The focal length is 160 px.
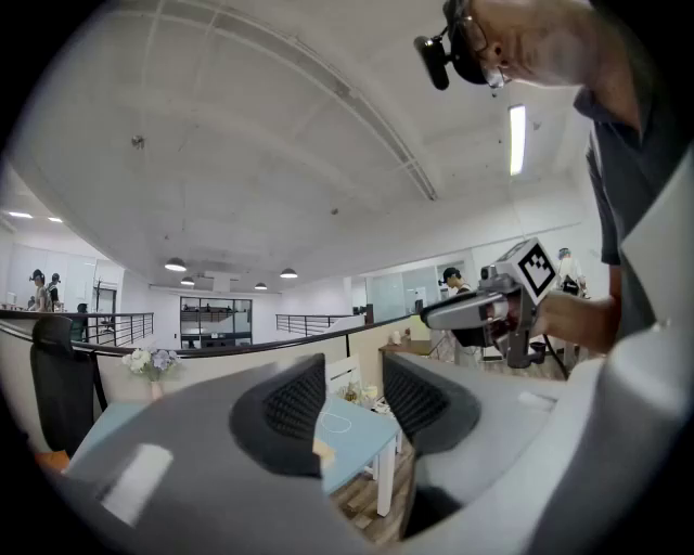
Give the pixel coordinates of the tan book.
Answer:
[322, 444]

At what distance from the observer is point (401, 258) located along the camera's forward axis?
357.9cm

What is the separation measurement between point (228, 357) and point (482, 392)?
1129 mm

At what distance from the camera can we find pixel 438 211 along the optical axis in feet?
10.094

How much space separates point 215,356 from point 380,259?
3645 millimetres

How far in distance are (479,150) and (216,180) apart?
469.5 centimetres

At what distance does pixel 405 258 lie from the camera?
353.1cm

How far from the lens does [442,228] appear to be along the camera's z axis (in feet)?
9.884

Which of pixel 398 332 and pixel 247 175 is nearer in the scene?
pixel 398 332

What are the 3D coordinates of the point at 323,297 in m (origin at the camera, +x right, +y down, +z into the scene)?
(-0.923, 0.849, 5.688)

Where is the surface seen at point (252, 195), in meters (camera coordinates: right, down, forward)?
(-2.070, -1.663, 2.955)

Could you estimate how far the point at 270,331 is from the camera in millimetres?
6513

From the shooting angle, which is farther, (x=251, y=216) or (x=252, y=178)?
(x=251, y=216)

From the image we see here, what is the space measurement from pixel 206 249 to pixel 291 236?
3.185 meters

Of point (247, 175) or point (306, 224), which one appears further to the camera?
point (306, 224)

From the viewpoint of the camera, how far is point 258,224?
3984 millimetres

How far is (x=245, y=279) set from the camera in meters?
6.346

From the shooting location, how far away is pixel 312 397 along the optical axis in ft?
0.265
